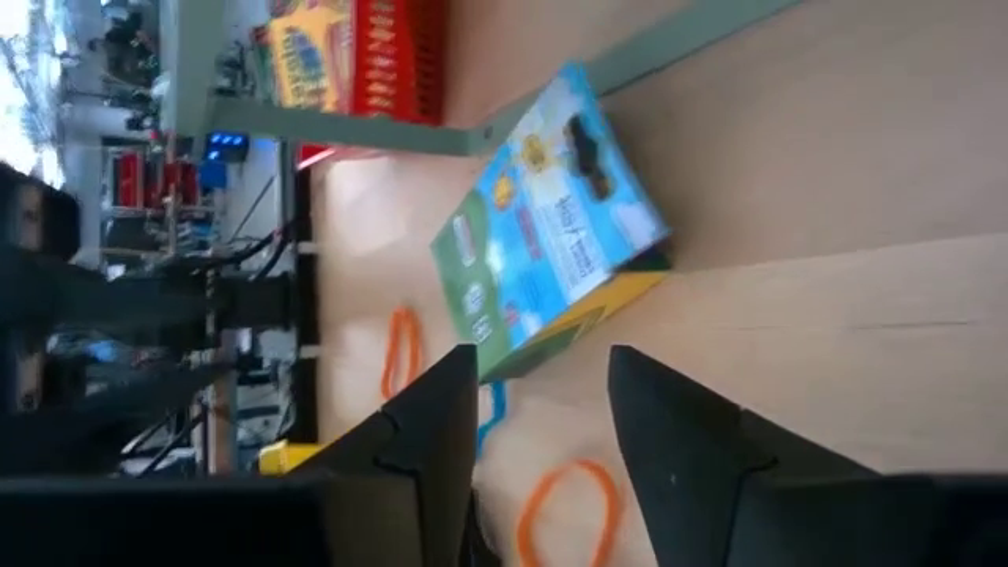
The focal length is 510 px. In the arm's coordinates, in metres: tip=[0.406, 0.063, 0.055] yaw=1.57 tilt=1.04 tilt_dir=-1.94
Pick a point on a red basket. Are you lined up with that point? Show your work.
Red basket: pixel (397, 25)
Where the gripper would land, going straight down: (742, 339)
Gap right in the picture ~ -0.184 m
Gap up in the picture ~ 0.150 m
Picture right, in the arm's axes = (cos(yaw), sin(yaw)) = (cos(1.57), sin(1.57)) = (0.001, 1.000)
Picture up, in the arm's axes = (-sin(yaw), cos(yaw)) = (-1.000, 0.001)
Move = gap right * picture right + gap up * picture up = -0.184 * (0.001, 1.000) + 0.150 * (-1.000, 0.001) = (-0.150, -0.184) m
New position = tip + move = (0.406, 0.063) + (-0.150, -0.184) = (0.256, -0.121) m
Length of the move = sqrt((-0.150)**2 + (-0.184)**2) = 0.237 m
Lined up (within 0.02 m)? 0.237 >= 0.02, so no
